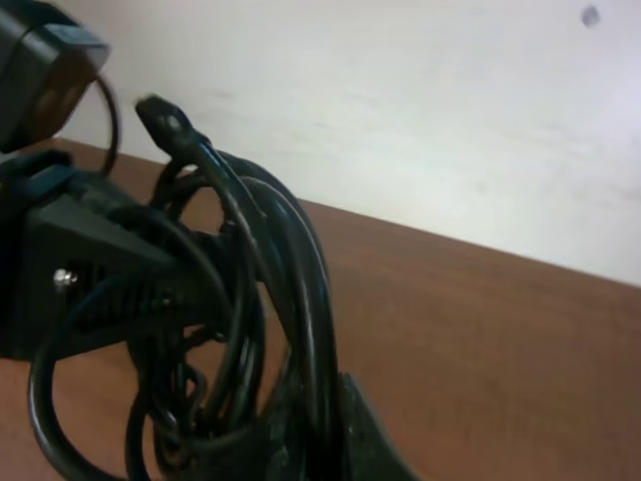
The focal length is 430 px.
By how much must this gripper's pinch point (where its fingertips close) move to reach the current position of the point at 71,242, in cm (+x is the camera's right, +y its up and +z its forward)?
(-9.1, 3.4, 6.1)

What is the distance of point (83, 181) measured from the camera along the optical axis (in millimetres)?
183

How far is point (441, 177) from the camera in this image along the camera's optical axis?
65.6 cm

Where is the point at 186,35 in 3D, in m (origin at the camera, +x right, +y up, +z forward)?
(-0.227, 0.348, 0.736)

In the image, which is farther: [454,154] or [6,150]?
[454,154]

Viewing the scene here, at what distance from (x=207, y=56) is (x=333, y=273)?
431 millimetres

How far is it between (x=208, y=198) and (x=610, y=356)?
0.661 m

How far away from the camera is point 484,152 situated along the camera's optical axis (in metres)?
0.608

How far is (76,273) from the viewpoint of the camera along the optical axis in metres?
0.164

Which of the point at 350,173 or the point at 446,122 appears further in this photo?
the point at 350,173

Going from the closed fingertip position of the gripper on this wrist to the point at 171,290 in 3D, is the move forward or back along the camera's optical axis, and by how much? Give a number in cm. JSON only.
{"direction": "forward", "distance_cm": 8.1}

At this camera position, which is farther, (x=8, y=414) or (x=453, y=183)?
(x=453, y=183)

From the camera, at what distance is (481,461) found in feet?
1.315

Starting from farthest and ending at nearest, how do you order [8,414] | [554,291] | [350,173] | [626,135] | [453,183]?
[350,173] → [453,183] → [554,291] → [626,135] → [8,414]

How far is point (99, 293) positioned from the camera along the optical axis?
6.61 inches

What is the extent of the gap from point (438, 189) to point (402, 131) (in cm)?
10.5

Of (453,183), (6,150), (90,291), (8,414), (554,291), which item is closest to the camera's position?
(6,150)

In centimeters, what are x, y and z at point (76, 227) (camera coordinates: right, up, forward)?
(-8.7, 0.5, 15.6)

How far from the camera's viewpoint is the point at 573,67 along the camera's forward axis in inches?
19.99

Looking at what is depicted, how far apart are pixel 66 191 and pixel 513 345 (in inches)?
19.65

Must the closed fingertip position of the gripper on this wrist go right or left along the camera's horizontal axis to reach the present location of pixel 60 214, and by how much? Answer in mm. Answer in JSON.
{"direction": "left", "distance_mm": 95}

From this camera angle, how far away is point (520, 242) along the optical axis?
0.652 m

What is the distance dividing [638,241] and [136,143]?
0.922 metres

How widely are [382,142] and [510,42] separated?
0.724ft

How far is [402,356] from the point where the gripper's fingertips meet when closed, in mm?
432

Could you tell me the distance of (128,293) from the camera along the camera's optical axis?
17.5 centimetres

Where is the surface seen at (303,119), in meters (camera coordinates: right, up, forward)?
(-0.027, 0.199, 0.715)
